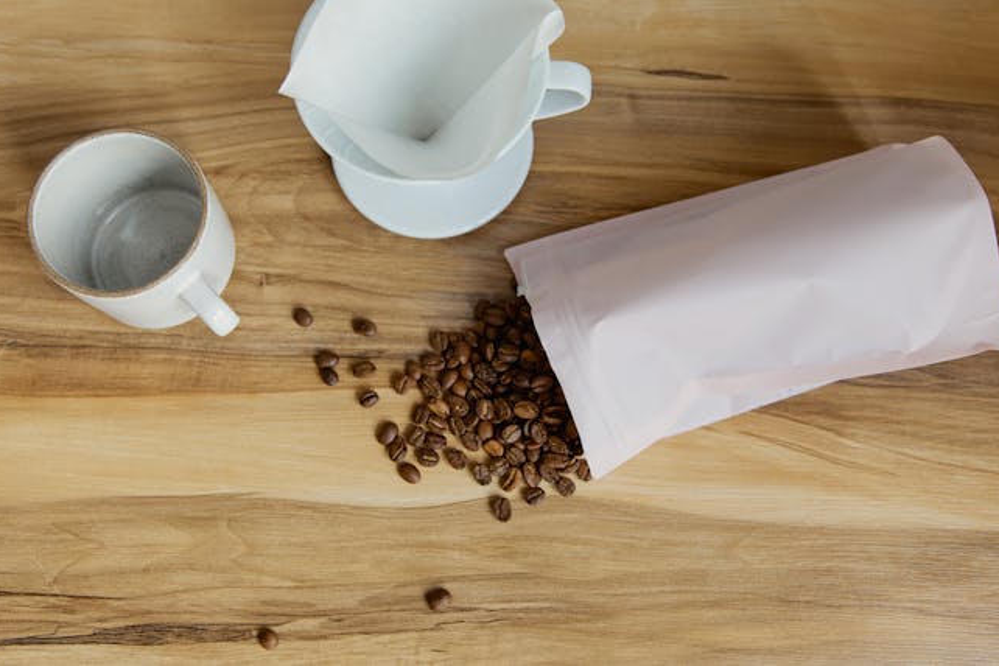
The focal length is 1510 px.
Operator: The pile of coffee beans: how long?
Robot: 15.9 centimeters
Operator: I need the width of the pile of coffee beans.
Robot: 9.9 centimeters
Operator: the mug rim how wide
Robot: 8.1 centimeters
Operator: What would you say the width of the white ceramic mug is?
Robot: 8.3 centimeters
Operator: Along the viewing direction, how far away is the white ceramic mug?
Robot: 72.5 centimeters
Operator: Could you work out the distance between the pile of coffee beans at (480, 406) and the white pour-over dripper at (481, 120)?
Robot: 14.0 centimeters
